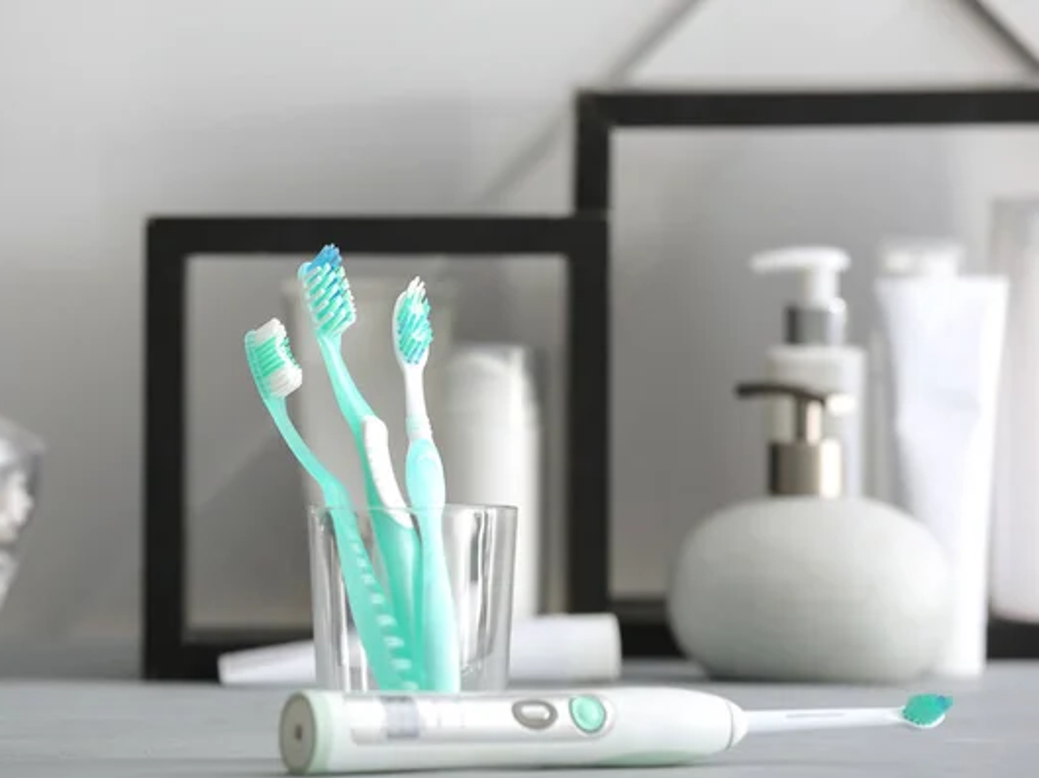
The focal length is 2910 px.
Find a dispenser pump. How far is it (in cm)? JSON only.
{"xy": [806, 443], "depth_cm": 137.6}
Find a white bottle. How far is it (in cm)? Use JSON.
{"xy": [943, 416], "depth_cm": 142.8}
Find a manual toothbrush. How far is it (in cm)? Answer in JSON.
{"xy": [365, 434], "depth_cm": 111.6}
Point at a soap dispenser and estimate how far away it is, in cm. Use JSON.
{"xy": [810, 571], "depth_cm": 133.4}
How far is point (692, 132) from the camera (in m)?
1.57
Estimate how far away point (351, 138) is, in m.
1.60
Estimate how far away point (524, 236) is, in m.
1.41
